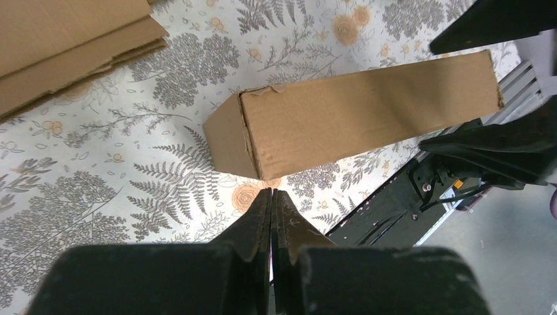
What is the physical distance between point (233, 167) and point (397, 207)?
0.326m

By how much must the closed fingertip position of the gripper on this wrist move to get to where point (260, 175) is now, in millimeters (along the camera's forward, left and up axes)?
(32, 10, 9)

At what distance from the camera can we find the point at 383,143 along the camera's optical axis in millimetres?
214

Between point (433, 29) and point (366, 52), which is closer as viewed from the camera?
point (366, 52)

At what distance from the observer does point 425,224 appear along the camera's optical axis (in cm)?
48.0

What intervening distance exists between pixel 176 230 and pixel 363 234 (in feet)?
0.900

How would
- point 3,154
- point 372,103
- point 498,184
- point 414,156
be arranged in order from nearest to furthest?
point 372,103 < point 3,154 < point 498,184 < point 414,156

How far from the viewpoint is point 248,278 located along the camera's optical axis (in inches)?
1.86

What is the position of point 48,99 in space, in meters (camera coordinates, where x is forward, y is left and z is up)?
(0.256, 0.212, 0.056)

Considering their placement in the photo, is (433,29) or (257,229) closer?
(257,229)

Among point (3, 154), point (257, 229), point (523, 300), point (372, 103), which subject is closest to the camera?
point (257, 229)

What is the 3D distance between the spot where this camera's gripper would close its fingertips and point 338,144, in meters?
0.074

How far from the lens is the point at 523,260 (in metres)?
0.585

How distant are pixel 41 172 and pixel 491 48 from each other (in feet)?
2.464

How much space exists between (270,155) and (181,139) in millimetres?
194

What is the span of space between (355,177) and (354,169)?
12mm

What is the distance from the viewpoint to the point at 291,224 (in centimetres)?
9.3

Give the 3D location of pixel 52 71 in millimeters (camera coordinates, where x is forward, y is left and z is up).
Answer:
(259, 211, 83)

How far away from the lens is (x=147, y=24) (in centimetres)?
29.1

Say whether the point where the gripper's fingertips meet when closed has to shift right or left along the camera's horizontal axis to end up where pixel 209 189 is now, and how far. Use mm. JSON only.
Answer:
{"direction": "left", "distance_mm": 85}

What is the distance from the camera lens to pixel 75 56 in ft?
0.885

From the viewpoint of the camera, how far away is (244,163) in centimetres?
20.3

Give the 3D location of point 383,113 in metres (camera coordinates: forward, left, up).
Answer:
(0.217, -0.079, 0.036)

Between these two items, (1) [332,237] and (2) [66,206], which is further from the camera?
(1) [332,237]

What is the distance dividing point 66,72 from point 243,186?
218 millimetres

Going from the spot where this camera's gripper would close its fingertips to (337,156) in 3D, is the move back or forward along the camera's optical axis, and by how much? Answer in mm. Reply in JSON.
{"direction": "forward", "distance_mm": 51}

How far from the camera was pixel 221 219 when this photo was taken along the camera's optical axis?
357 millimetres
